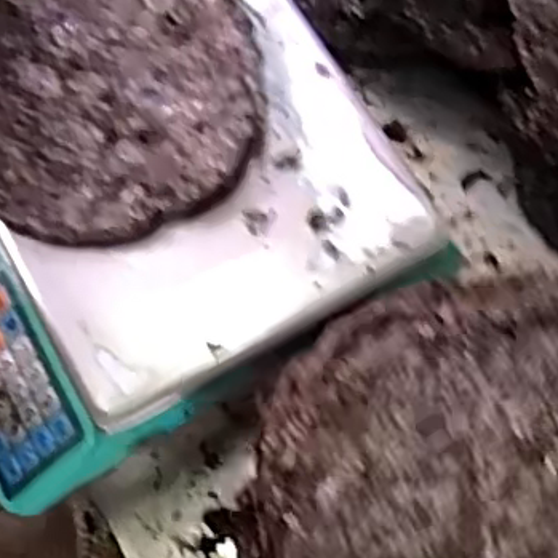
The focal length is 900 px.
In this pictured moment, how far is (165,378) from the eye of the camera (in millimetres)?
504

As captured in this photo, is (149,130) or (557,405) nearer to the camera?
(557,405)

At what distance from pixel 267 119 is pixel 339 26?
0.895 ft

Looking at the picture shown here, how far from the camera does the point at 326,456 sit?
35.1 centimetres

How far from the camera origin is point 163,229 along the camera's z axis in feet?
1.75

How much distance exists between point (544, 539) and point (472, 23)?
48.3cm

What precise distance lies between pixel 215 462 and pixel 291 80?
29.2 cm

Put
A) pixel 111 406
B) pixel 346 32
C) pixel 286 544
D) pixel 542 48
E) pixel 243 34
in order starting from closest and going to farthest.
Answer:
pixel 286 544 < pixel 111 406 < pixel 243 34 < pixel 542 48 < pixel 346 32

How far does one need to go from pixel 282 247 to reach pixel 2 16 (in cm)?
23.6

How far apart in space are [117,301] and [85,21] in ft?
0.61

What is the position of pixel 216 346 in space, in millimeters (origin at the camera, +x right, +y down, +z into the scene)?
(-35, 38, 508)

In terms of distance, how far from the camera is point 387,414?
1.164 ft

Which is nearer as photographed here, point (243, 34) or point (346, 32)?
point (243, 34)

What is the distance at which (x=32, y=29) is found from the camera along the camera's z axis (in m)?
0.57

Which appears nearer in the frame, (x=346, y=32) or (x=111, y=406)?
(x=111, y=406)

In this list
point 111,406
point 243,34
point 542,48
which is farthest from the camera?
point 542,48

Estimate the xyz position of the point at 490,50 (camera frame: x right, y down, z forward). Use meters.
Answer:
(0.165, -0.178, 0.709)

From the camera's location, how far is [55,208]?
524 millimetres

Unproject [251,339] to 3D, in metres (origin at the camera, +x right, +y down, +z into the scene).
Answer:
(-0.015, 0.034, 0.511)

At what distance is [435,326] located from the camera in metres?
0.37

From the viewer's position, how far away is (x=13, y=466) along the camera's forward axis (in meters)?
0.55

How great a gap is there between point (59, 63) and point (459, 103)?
1.105ft

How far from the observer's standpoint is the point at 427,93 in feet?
2.46
